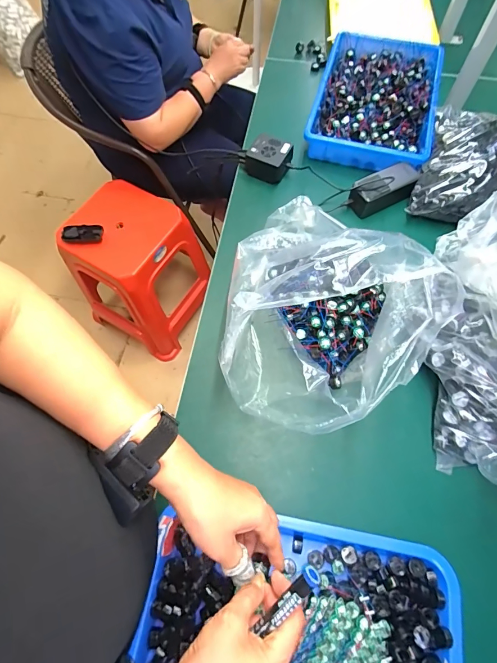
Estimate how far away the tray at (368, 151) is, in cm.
78.5
